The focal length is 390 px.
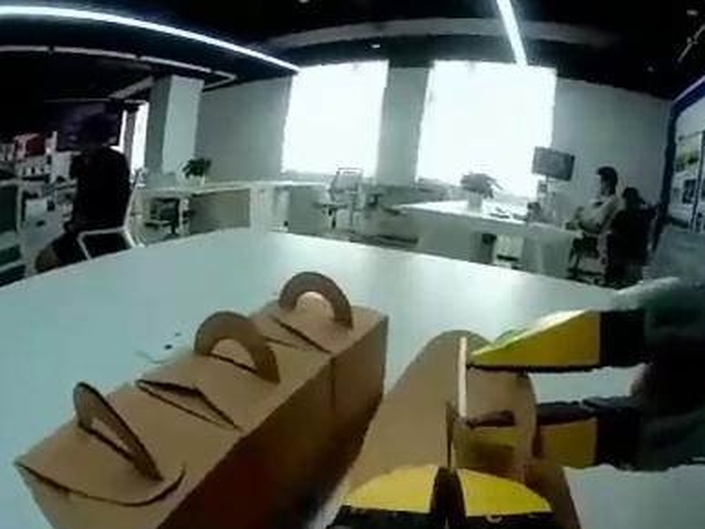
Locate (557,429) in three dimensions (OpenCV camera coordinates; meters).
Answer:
(0.070, 0.058, 0.112)

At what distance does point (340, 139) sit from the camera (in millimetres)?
4813

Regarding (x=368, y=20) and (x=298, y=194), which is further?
(x=298, y=194)

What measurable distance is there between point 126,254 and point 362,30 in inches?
149.63

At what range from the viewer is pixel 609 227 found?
9.390 ft

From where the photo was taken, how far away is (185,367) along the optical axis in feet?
0.71

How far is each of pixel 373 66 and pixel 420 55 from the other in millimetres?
625

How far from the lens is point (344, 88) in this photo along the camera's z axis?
4681 mm

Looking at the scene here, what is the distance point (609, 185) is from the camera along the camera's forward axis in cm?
296.9

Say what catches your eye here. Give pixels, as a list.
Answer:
- opened paper box (437, 409)

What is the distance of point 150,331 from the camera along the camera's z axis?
0.45m

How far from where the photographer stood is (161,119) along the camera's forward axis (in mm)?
4932

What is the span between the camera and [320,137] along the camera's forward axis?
4.91 metres

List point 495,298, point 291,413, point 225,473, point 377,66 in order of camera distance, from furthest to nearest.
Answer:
point 377,66
point 495,298
point 291,413
point 225,473

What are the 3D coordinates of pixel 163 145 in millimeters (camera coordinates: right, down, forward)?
(-2824, -1736, 4958)

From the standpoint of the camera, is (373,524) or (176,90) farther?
(176,90)

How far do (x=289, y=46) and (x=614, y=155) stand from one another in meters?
4.04

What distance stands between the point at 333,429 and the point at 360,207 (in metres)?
4.53
